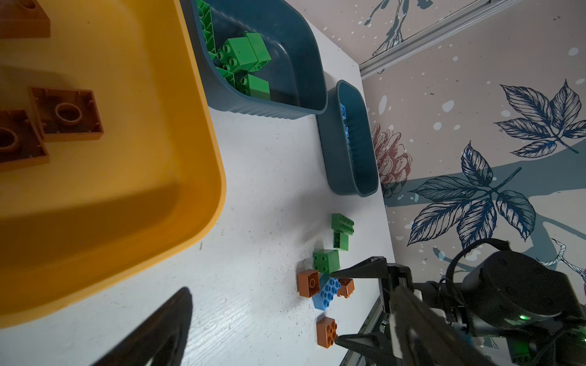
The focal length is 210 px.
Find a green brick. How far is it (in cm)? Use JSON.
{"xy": [342, 225], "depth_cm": 44.3}
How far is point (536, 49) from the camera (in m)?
0.525
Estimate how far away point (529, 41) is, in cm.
53.2
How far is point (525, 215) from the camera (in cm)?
56.1
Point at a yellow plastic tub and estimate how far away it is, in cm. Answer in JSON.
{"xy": [100, 212], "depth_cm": 16.9}
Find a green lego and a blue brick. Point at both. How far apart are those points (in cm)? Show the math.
Green lego: pixel (326, 257), depth ≈ 36.4 cm
Blue brick: pixel (330, 285), depth ≈ 37.3 cm
Offset in the image plane ≈ 5.1 cm
Depth offset = 37.3 − 36.4 = 0.9 cm
Total distance = √(offset in the image plane² + depth offset²) = √(5.1² + 0.9²) = 5.2 cm
